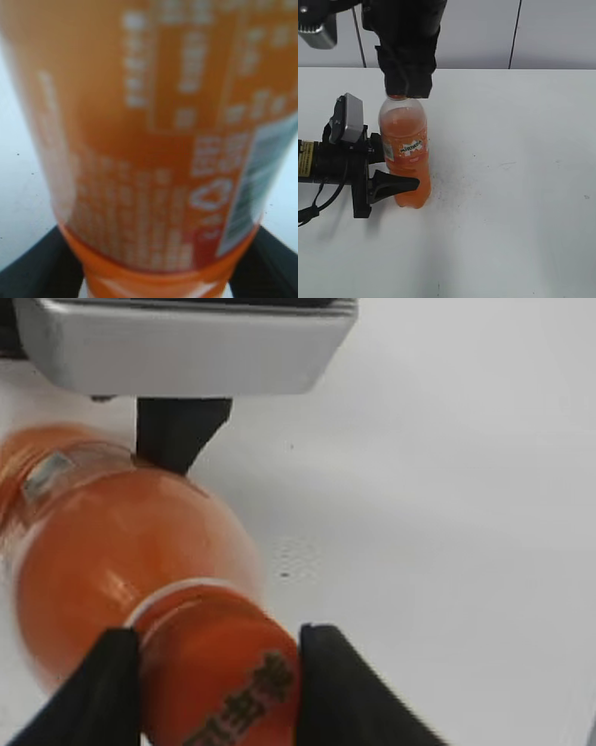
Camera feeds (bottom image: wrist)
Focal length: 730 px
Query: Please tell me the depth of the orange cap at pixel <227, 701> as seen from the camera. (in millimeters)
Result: 114 millimetres
